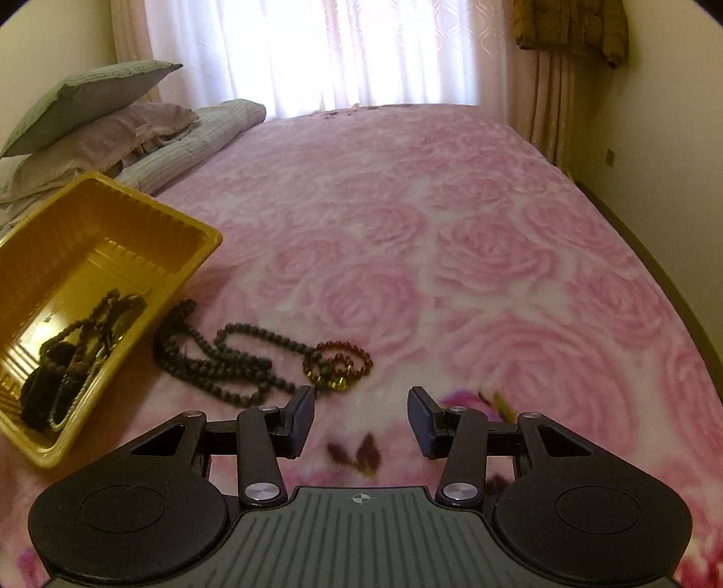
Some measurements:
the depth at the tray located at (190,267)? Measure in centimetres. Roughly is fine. 27 cm
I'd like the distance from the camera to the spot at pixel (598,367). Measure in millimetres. 177 mm
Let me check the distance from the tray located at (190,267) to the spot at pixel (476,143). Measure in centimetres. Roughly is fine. 59 cm
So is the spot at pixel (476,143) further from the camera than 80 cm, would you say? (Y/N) N
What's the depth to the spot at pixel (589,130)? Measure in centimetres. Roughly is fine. 139 cm
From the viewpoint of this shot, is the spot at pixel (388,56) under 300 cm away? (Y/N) Y
